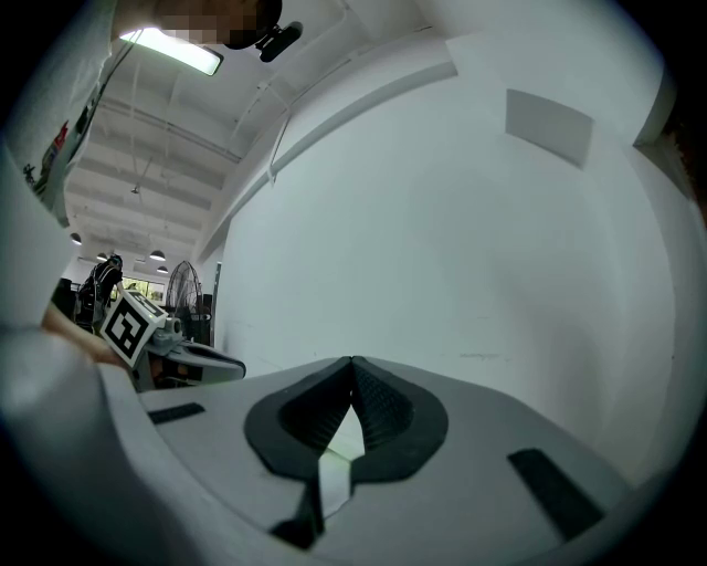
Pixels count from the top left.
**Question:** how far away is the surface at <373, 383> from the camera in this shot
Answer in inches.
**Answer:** 3.1

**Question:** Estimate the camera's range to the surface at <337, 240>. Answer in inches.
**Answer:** 22.5

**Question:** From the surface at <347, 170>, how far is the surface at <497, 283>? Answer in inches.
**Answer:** 25.8

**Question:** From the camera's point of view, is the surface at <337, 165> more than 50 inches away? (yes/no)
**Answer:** No

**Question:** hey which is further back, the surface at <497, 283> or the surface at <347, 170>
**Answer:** surface at <347, 170>

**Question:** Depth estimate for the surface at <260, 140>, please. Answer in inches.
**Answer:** 65.4

